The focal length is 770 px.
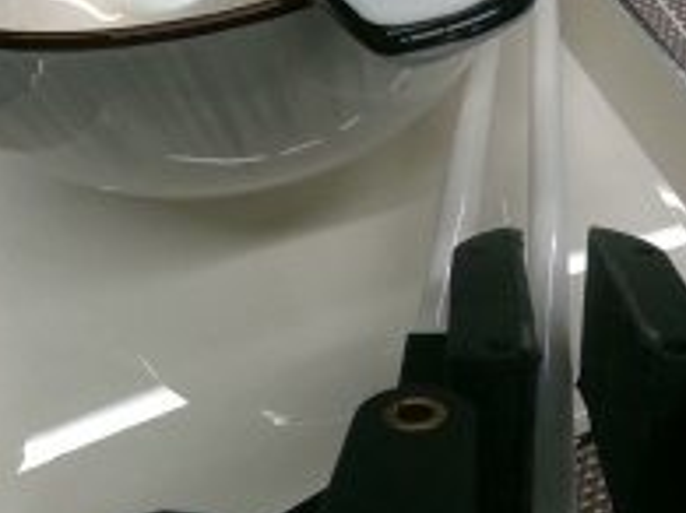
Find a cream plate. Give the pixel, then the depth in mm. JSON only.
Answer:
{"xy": [96, 402], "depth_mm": 141}

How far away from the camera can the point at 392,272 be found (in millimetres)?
146

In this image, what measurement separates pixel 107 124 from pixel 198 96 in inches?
0.52

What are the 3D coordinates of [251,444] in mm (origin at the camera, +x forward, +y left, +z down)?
(132, 14, 31)

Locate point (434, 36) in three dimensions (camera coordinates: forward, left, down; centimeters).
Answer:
(6.5, -0.8, -1.9)

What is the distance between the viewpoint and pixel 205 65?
0.314 ft

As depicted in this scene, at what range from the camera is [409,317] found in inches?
5.50

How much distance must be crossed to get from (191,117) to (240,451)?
0.190ft

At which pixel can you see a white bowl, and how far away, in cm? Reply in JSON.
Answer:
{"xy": [142, 50], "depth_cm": 9.3}

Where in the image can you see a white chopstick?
(543,117)

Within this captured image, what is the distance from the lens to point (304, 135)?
111 mm

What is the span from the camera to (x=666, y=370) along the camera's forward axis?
0.231ft

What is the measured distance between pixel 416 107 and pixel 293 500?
6.6 centimetres

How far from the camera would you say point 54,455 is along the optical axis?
0.450 feet

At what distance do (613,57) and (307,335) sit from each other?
8.7 centimetres

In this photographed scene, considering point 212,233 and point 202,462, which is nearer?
point 202,462

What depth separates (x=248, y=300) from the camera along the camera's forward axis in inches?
5.79

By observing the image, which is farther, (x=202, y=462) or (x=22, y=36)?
(x=202, y=462)

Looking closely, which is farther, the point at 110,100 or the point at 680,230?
the point at 680,230

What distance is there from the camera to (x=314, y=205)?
0.16 meters
